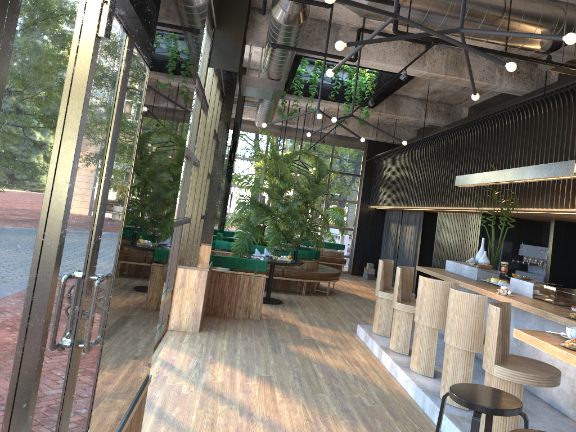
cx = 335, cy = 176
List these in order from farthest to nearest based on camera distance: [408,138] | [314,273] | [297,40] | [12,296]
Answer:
[408,138], [314,273], [297,40], [12,296]

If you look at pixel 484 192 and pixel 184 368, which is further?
pixel 484 192

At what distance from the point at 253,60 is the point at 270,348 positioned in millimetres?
5915

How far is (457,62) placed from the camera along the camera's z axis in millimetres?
7710

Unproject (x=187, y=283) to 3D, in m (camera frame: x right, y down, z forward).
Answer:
(-1.81, 1.32, 6.11)

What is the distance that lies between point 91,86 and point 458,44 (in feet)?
7.31

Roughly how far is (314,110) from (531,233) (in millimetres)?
5192

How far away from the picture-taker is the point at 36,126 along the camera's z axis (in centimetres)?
133

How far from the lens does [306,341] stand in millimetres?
6373

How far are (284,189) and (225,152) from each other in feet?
14.9

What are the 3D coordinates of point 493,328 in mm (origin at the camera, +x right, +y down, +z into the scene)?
(1161, 1121, 3665)

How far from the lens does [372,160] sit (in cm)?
1492

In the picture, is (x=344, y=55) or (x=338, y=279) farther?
(x=338, y=279)

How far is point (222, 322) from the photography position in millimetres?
6804

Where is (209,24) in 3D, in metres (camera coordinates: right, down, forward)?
(-1.53, -1.83, 6.04)

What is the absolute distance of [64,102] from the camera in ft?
4.42

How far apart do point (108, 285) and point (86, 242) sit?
0.43ft

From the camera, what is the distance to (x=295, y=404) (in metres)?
4.24

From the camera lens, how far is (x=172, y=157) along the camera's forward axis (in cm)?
203

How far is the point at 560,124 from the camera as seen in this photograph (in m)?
6.19

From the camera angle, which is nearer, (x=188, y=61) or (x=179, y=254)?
(x=188, y=61)

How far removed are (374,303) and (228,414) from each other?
6.42 metres

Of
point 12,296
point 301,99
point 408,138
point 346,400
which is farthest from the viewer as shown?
point 408,138
